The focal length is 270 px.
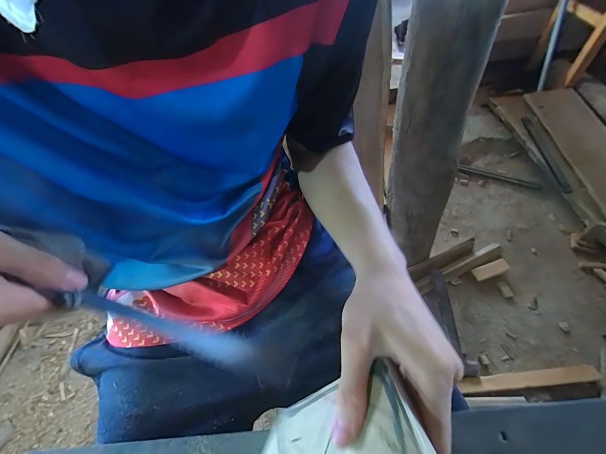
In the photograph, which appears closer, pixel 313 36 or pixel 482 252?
pixel 313 36

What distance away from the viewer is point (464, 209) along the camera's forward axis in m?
1.242

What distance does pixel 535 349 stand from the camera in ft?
2.830

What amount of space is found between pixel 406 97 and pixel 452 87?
4.48 inches

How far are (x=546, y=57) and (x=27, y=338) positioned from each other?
2.831 meters

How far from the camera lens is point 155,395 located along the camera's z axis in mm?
313

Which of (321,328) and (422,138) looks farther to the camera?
(422,138)

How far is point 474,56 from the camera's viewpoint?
645 millimetres

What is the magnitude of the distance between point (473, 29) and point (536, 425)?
74.3 centimetres

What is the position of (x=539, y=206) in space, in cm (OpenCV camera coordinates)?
(91.9, -7.8, 105.8)

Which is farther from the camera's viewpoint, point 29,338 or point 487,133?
point 487,133

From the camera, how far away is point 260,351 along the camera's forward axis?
335 mm

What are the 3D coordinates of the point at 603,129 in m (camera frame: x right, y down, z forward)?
(1.243, -0.405, 1.128)

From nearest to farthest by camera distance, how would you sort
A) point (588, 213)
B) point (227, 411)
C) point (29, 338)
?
1. point (227, 411)
2. point (588, 213)
3. point (29, 338)

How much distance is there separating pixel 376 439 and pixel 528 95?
1893 mm

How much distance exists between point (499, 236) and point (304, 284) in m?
1.079

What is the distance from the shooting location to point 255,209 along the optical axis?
1.106 ft

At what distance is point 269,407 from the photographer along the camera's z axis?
1.029 feet

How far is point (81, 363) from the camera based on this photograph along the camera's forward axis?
1.107ft

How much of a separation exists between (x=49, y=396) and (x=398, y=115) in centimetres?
156.8

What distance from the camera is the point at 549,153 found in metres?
1.190

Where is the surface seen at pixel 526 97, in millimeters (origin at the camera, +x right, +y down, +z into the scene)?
(1175, -681, 1430)

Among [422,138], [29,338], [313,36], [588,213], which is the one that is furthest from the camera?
[29,338]
